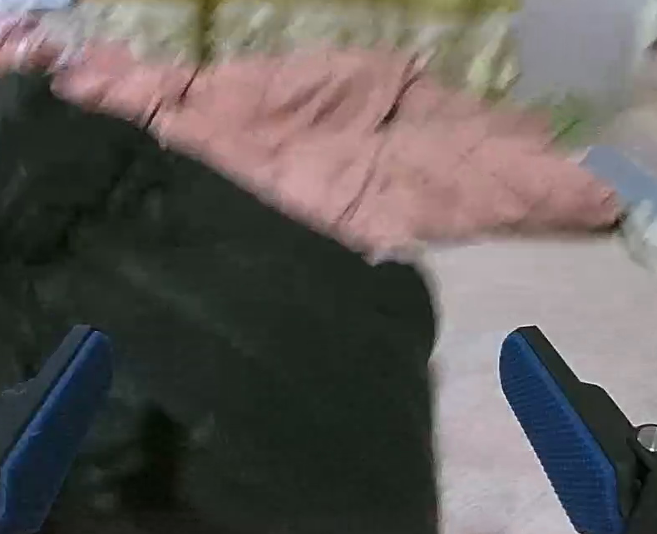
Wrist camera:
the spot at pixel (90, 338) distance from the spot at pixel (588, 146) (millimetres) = 975
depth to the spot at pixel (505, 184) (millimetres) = 632
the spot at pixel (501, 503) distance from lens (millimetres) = 269
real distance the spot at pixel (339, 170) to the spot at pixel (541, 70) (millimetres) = 946
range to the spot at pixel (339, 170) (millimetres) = 651
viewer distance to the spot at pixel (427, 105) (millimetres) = 837
